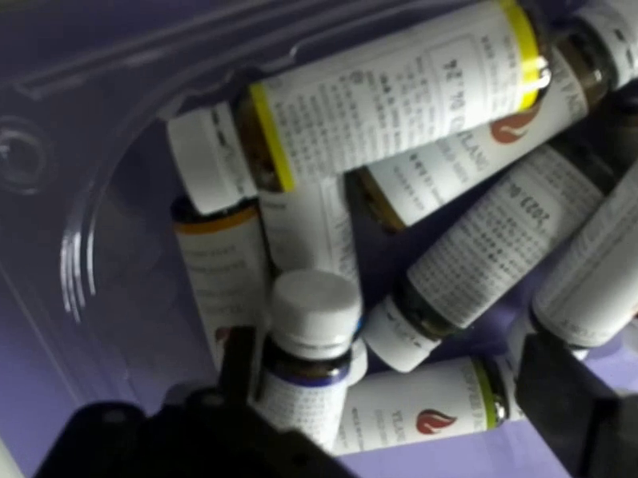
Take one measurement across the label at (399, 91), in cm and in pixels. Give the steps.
Actual size ~ 5.5 cm
Endpoints: (265, 138), (535, 44)
Apparent size = sqrt((535 - 265)**2 + (138 - 44)**2) = 286 px
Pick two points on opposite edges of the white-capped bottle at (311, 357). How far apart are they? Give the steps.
Actual size ~ 2.3 cm
Endpoints: (264, 349), (350, 364)
Apparent size = sqrt((350 - 264)**2 + (364 - 349)**2) = 87 px
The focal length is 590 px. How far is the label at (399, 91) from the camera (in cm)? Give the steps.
Distance = focal length * actual size / apparent size = 590 * 5.5 / 286 = 11.3 cm
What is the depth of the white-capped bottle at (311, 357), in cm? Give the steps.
Distance = focal length * actual size / apparent size = 590 * 2.3 / 87 = 15.6 cm
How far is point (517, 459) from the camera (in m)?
0.215
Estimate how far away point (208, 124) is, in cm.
12.1
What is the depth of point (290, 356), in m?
0.149
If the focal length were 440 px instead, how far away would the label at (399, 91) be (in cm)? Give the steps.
Distance = focal length * actual size / apparent size = 440 * 5.5 / 286 = 8.5 cm
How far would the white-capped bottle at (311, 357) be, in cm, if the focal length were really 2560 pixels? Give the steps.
Distance = focal length * actual size / apparent size = 2560 * 2.3 / 87 = 67.7 cm
